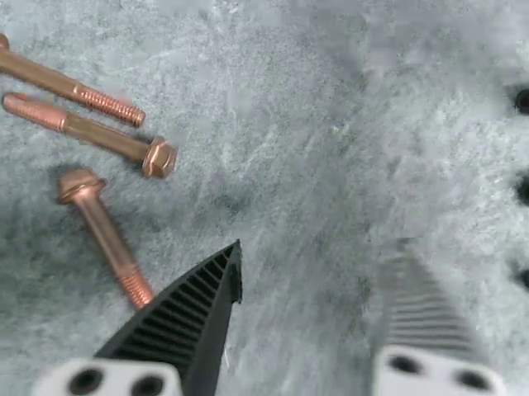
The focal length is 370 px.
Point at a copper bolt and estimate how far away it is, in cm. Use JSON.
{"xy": [157, 156], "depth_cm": 16.1}
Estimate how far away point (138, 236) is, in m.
0.166
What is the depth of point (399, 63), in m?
0.216
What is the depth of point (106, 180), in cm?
16.8
